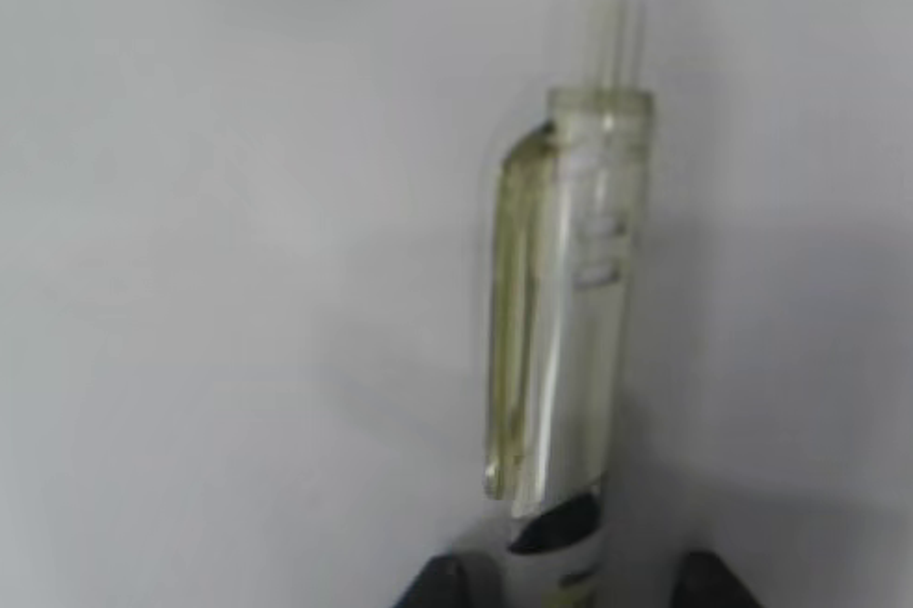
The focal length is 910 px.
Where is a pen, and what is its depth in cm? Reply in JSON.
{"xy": [573, 175], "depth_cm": 9.2}
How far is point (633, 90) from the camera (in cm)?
9.5
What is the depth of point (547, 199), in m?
0.093
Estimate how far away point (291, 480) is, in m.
0.117
